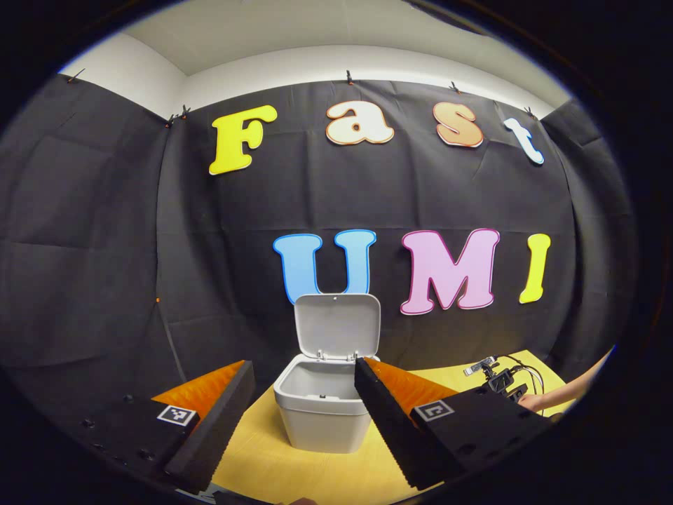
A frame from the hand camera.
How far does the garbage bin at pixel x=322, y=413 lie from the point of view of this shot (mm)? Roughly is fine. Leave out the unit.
335
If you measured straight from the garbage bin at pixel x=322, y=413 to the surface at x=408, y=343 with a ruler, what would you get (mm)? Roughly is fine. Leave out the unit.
505
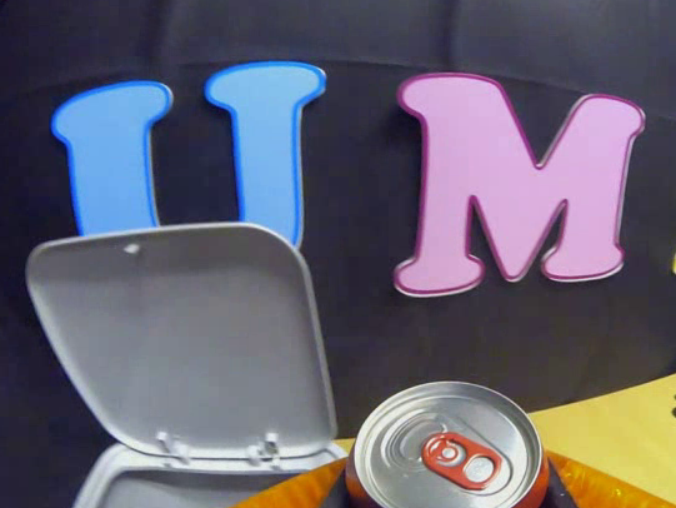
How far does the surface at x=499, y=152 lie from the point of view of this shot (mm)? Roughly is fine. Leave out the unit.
438
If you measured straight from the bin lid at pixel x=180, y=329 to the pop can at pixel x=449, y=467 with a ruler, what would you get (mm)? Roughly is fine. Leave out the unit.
205
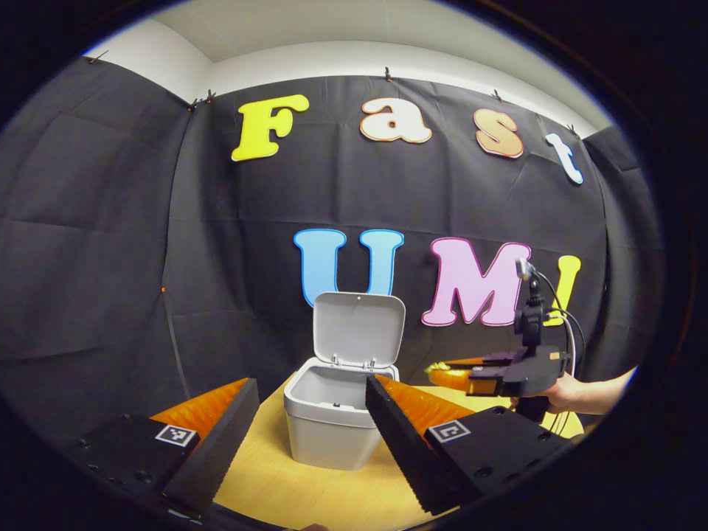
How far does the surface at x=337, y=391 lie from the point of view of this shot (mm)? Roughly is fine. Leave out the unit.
562
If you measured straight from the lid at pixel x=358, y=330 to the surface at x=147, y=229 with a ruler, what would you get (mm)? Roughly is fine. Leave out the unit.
772
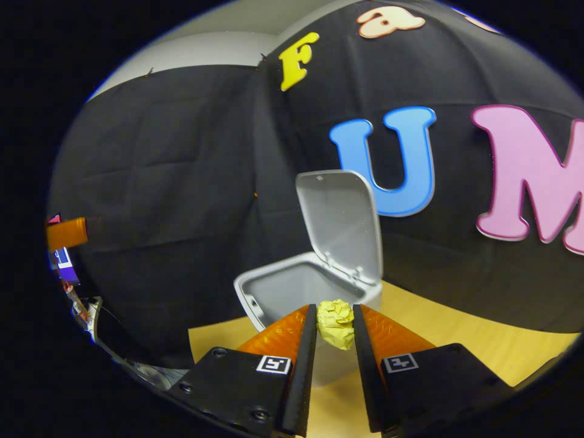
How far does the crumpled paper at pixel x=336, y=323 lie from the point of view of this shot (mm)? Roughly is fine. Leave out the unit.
112
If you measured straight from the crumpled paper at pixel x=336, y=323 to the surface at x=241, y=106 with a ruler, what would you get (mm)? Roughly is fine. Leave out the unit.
1110
